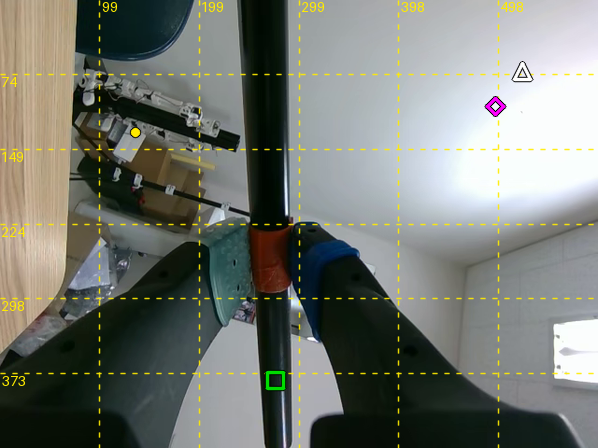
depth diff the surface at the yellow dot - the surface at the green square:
1.71m
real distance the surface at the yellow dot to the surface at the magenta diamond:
1.64m
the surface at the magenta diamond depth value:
1.36m
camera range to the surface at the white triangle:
1.21m
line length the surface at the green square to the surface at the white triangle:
1.42m
